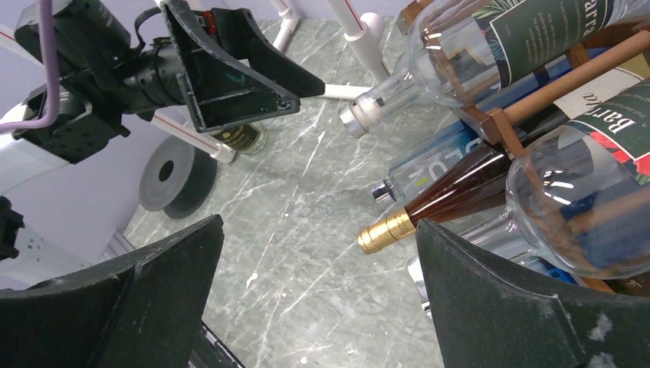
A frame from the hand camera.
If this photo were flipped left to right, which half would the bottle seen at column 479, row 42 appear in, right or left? left
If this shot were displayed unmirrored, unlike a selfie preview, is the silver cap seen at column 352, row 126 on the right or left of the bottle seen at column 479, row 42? left
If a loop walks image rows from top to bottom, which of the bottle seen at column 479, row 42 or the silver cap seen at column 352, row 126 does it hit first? the bottle
